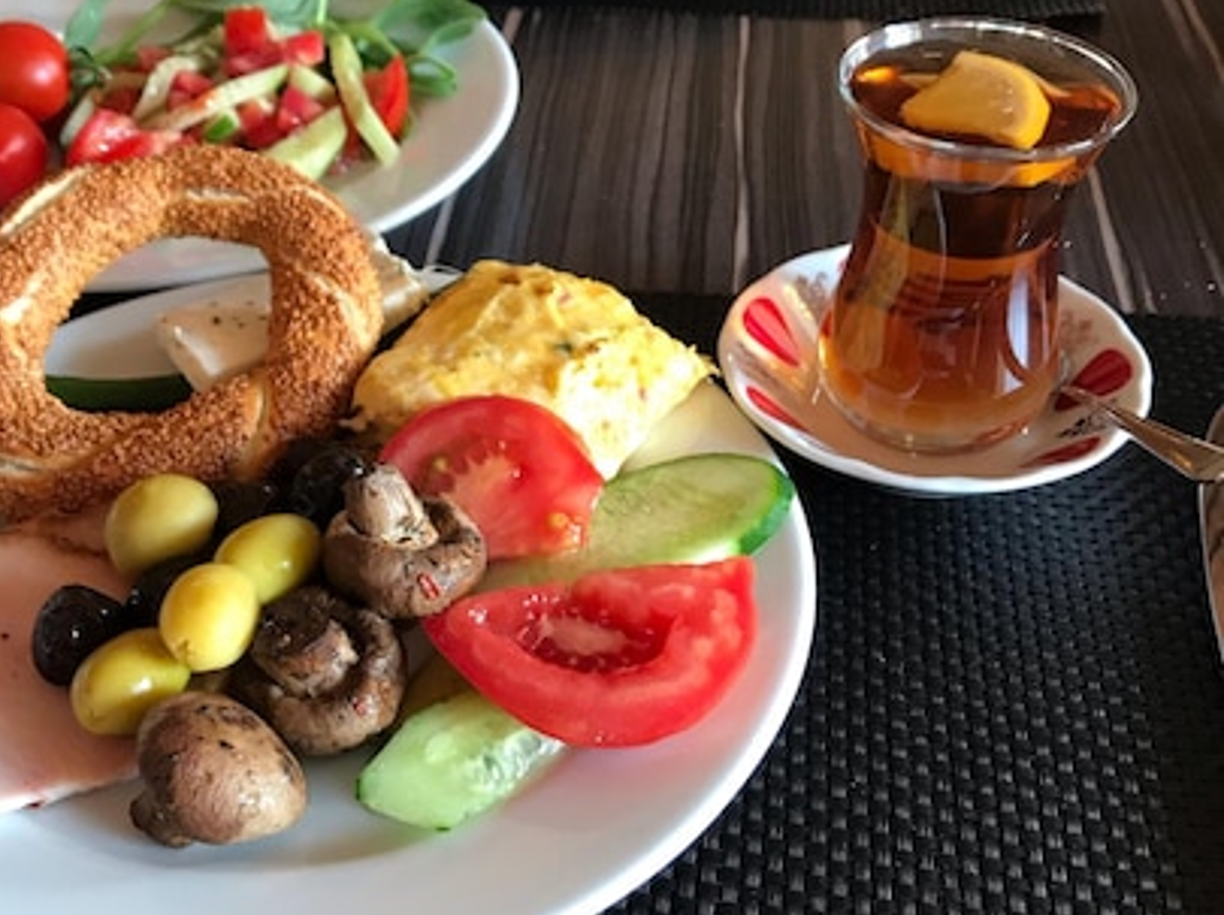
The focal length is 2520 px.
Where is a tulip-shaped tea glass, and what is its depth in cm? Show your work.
Position in the image: (962, 224)
Edge pixels: (917, 451), (1001, 22)
Apparent span = sqrt((1001 - 917)^2 + (451 - 22)^2) = 437 px
Real span: about 11.5 cm
Depth = focal length * real span / apparent span = 2520 * 11.5 / 437 = 66.3 cm
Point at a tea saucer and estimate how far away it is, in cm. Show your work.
Position in the image: (838, 445)
Edge pixels: (717, 357), (1146, 412)
Apparent span = sqrt((1146 - 717)^2 + (412 - 357)^2) = 433 px
Real span: about 11.7 cm
Depth = focal length * real span / apparent span = 2520 * 11.7 / 433 = 68.1 cm
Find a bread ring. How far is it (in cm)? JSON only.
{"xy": [55, 273], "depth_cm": 68.8}
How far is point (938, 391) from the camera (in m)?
0.672
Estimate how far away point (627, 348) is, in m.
0.659
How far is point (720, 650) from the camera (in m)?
0.590
